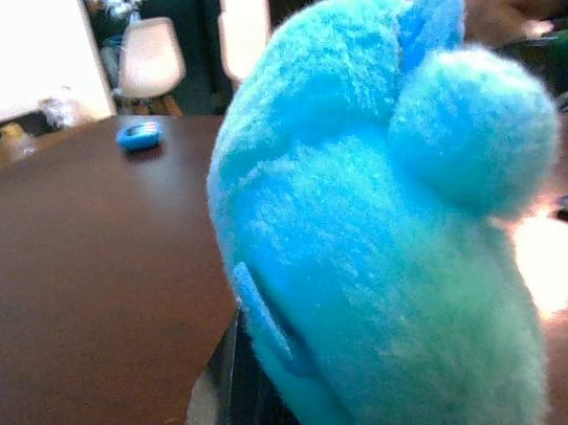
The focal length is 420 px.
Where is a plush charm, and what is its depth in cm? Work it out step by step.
Location: (378, 148)
Edges: (230, 280), (534, 192)
Apparent size = √((534 − 230)² + (280 − 192)²) = 316 px
True size ≈ 4.5 cm
Distance from the camera = focal length × true size / apparent size = 420 × 4.5 / 316 = 6.0 cm
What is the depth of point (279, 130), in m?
0.068
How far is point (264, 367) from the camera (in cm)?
6.5
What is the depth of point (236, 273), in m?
0.067
